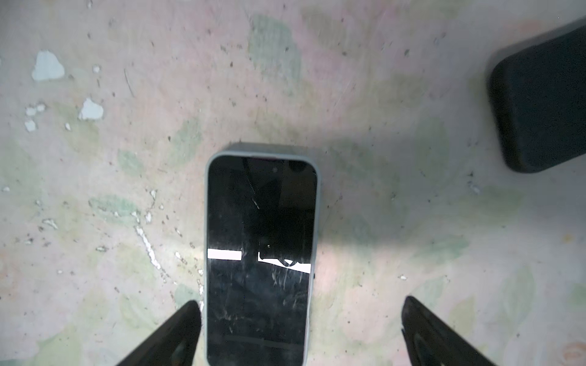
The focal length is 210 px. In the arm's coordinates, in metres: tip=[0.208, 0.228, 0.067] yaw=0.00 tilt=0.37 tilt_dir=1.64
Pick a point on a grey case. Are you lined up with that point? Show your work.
Grey case: at (263, 256)
Going straight down, the gripper lands at: (297, 263)
Offset right in the picture ~ -0.022 m
Offset up in the picture ~ 0.004 m
Picture right, in the arm's axes = (cos(yaw), sin(yaw)) = (cos(0.00), sin(0.00)) = (1.000, 0.000)
Picture up, in the arm's axes = (-sin(yaw), cos(yaw)) = (0.000, 1.000)
Move = offset right * picture right + offset up * picture up = -0.022 * (1.000, 0.000) + 0.004 * (0.000, 1.000) = (-0.022, 0.004) m
Target = tip + move = (0.208, 0.228) + (-0.022, 0.004) = (0.186, 0.232) m
Length of the move = sqrt((-0.022)**2 + 0.004**2) = 0.022 m
Lined up (within 0.02 m)? 0.022 >= 0.02, so no
